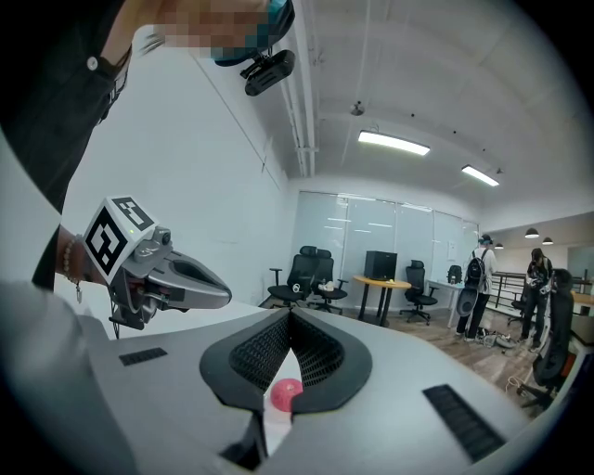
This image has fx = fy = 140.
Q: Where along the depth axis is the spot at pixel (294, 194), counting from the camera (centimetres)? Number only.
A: 293.4
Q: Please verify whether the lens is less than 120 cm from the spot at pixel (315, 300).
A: No
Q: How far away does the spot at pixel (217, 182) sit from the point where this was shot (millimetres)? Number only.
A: 959
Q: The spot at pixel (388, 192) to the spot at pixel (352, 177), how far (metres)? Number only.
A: 0.859
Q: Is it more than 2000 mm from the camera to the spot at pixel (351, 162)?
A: Yes
